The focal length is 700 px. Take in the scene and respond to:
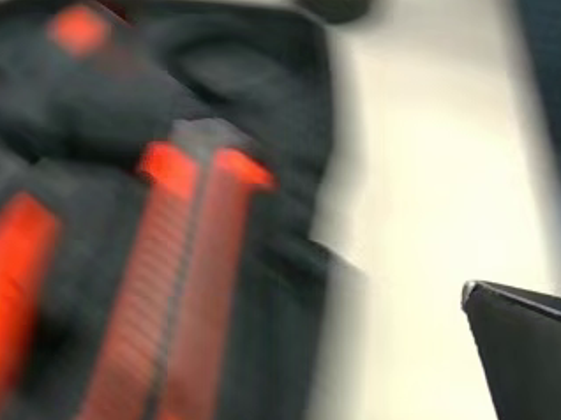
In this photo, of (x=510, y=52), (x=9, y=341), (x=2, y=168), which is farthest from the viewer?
(x=510, y=52)

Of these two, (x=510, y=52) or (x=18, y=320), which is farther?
(x=510, y=52)

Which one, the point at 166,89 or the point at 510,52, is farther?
the point at 510,52

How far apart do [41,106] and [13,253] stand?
0.060 metres

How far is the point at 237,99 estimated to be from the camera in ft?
0.716

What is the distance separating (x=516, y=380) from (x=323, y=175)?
0.345ft

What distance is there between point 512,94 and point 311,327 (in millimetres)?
152

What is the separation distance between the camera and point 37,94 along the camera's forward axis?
0.207 m

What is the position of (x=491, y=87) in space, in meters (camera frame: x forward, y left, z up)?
(0.268, -0.074, 0.043)

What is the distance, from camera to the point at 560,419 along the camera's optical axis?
84 millimetres

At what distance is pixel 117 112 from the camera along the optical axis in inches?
7.95

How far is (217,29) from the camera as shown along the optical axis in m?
0.255

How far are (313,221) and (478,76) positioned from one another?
12.8 cm

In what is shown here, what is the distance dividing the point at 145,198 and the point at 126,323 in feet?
0.144

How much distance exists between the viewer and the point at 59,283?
0.153 meters

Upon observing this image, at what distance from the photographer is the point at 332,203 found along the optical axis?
0.196m

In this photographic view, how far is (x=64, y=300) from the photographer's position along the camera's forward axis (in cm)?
14.9

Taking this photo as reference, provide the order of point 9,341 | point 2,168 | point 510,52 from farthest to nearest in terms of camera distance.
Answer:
point 510,52 → point 2,168 → point 9,341

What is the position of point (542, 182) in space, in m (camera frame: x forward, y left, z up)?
(0.222, -0.077, 0.008)

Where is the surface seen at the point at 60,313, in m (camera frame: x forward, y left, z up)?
(0.146, 0.048, -0.022)

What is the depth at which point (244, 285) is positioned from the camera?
0.153 m

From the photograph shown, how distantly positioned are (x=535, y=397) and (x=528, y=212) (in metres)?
0.126
